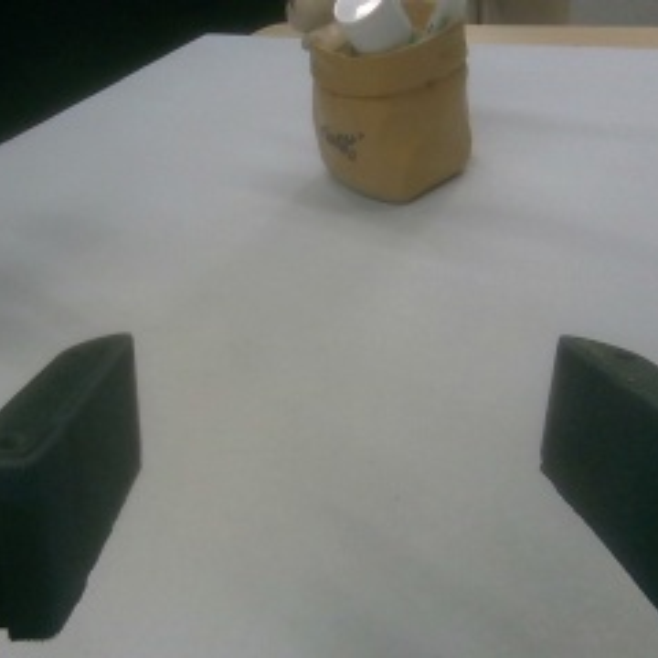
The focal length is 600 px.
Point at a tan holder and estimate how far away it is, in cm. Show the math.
Location: (390, 102)
Edges: (386, 52), (406, 201)
Span in the image = √((406 - 386)² + (201 - 52)²) = 150 px
Actual span ≈ 7.2 cm
Distance from the camera = focal length · actual span / span in the image = 600 · 7.2 / 150 = 28.8 cm
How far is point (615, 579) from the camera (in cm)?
15.3
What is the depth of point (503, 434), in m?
0.192
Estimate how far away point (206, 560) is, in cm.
18.3
